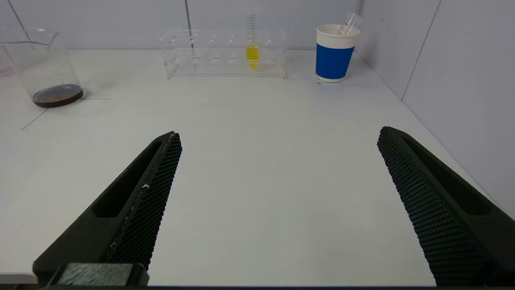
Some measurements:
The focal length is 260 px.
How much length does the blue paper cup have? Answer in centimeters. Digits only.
10.9
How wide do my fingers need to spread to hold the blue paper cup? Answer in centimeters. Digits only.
6.3
